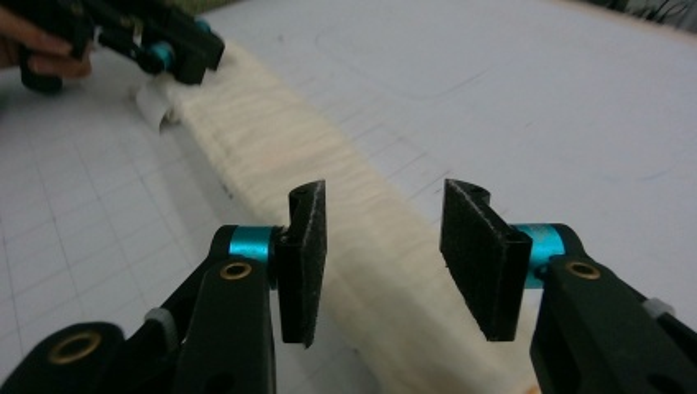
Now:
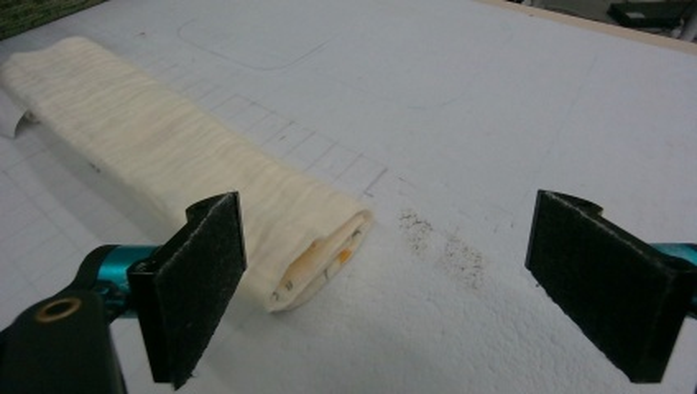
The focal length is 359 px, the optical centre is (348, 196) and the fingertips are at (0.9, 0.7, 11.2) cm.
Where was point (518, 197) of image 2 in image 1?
out of view
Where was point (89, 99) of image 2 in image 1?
[231, 103]
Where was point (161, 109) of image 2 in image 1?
[308, 136]
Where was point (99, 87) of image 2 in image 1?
[243, 93]
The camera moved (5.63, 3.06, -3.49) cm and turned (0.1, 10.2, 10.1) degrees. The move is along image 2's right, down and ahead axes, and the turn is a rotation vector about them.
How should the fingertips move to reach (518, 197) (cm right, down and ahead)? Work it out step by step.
Match in image 1: out of view, so can't triangulate
Estimated depth ≈ 20.0 cm
Right of the camera = (x - centre x) * depth / focal length = (518 - 348) * 20.0 / 359 = 9.5 cm
Down from the camera = (y - centre y) * depth / focal length = (197 - 196) * 20.0 / 359 = 0.1 cm
From the fingertips = (right, down, depth) - fingertips = (9.5, 0.1, 20.0) - (0.9, 0.7, 11.2) = (8.6, -0.6, 8.8) cm
If I closed now, would that point be between the fingertips? no
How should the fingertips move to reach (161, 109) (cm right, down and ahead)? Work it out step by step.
Match in image 1: (308, 136)
Lens distortion: small
Corrected for the turn = (308, 136) rotated by (-0.1, -10.2, -10.1) degrees = (231, 148)
Disparity in x = 231 - 161 = 70 px
Pixels from centre = 231 - 348 = -117 px
Depth = (focal length * move right - pixels from centre * move ahead) / disparity = (359 * 5.63 - (-117) * (-3.49)) / 70 = (2021.17 - 408.33) / 70 = 1612.84 / 70 = 23.0 cm
Right of the camera = (x - centre x) * depth / focal length = (161 - 348) * 23.0 / 359 = -12.0 cm
Down from the camera = (y - centre y) * depth / focal length = (109 - 196) * 23.0 / 359 = -5.6 cm
From the fingertips = (right, down, depth) - fingertips = (-12.0, -5.6, 23.0) - (0.9, 0.7, 11.2) = (-12.9, -6.3, 11.8) cm
If I closed now, would that point be between the fingertips? no
